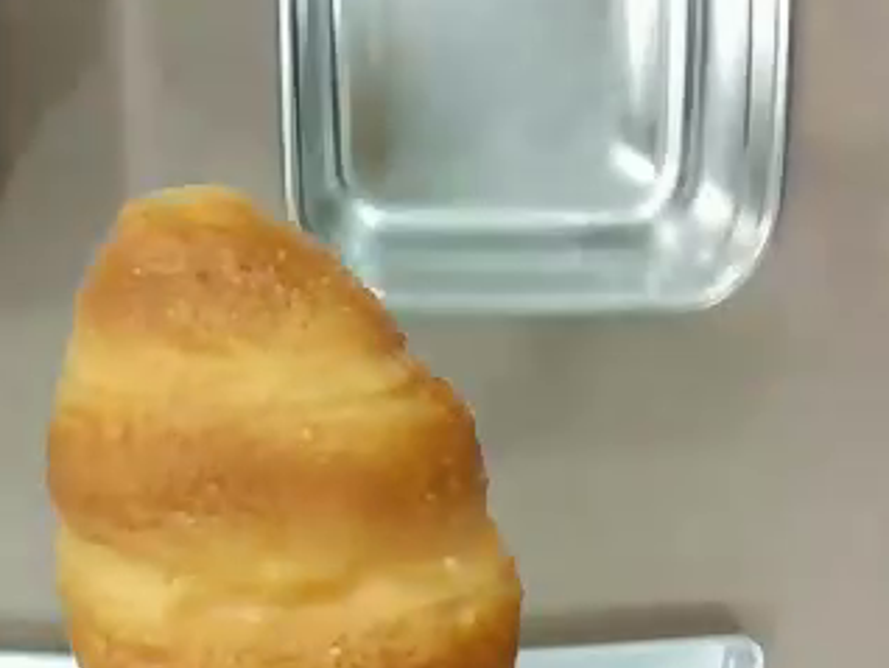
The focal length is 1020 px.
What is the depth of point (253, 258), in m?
0.100
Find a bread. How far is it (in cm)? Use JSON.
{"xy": [292, 585], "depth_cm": 9.1}
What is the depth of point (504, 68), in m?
0.287
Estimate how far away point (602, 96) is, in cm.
28.8
